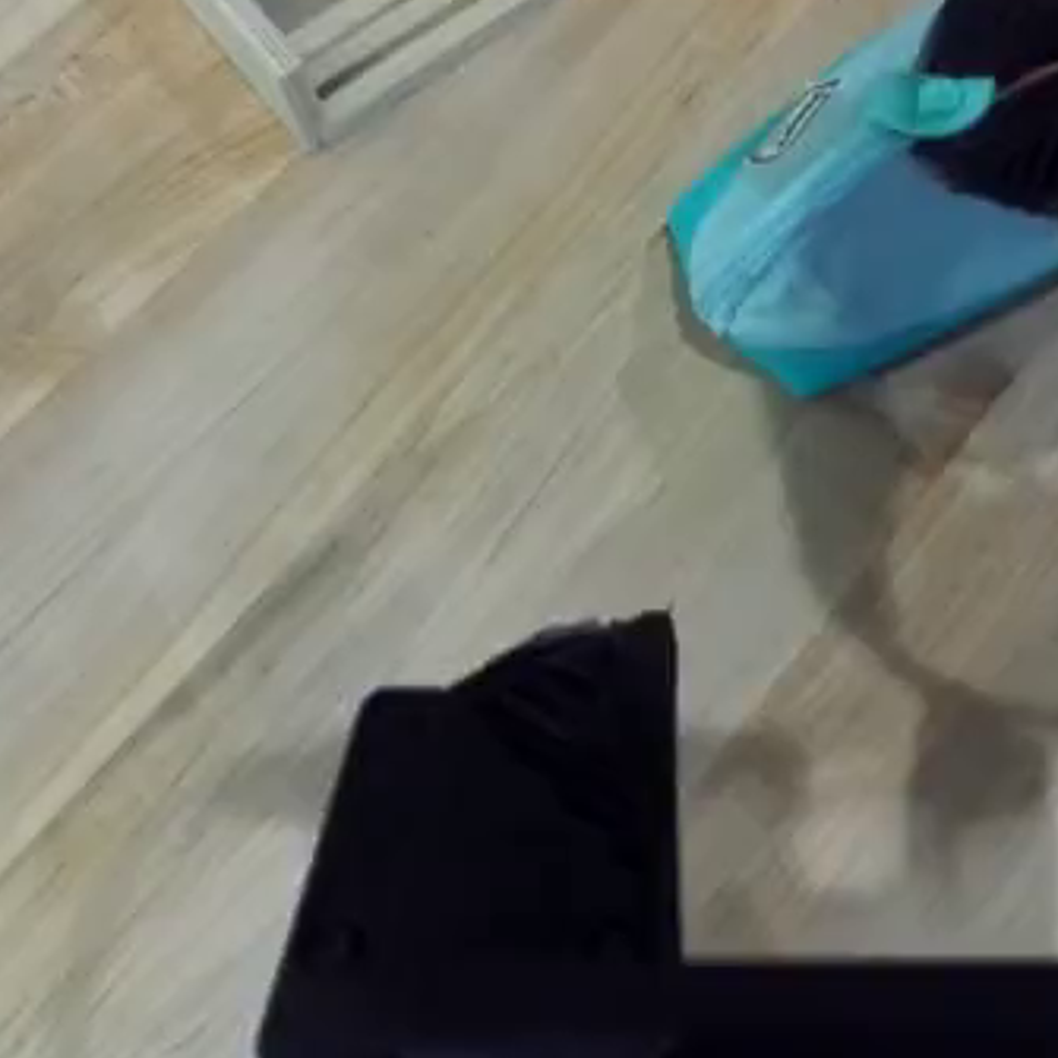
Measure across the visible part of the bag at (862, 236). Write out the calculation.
Real size ≈ 8.3 cm
Edges: (790, 109), (926, 348)
Size in the image = sqrt((926 - 790)^2 + (348 - 109)^2) = 275 px
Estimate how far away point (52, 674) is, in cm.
33.4
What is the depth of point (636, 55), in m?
0.39
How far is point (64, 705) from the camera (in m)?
0.33
